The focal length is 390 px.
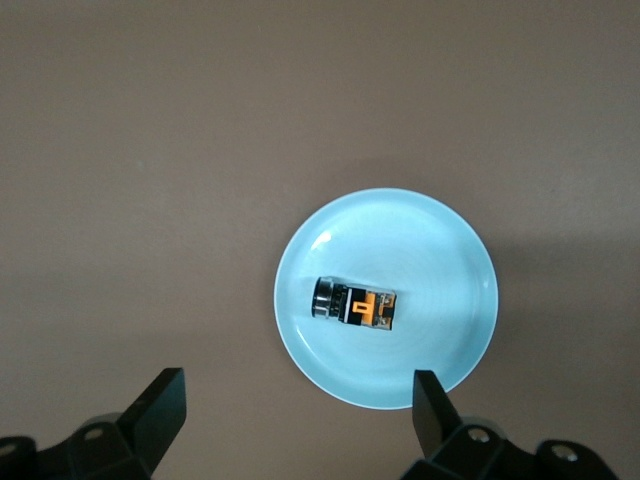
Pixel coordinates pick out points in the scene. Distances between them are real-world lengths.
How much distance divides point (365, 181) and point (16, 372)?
1.246 ft

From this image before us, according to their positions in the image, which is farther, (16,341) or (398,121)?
(16,341)

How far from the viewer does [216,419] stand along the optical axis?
0.36m

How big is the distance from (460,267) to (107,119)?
348mm

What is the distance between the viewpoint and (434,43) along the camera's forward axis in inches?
13.23

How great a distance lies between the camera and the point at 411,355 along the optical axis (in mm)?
337

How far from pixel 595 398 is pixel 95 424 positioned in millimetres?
382

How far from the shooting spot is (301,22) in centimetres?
34.5

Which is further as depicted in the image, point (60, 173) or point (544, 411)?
point (60, 173)

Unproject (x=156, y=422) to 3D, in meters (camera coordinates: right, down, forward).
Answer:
(-0.054, 0.058, 0.125)

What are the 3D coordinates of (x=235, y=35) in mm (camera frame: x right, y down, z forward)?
(-80, -190, 349)

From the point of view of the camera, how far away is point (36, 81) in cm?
36.5

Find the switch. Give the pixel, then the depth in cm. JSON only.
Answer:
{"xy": [353, 304], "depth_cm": 31.0}

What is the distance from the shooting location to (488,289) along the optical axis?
0.32m

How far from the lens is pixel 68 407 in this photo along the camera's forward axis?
36.8 cm

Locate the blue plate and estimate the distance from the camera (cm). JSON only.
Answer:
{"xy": [440, 250], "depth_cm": 33.2}

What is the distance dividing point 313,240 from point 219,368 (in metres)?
0.15

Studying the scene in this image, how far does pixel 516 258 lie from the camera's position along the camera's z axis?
335mm
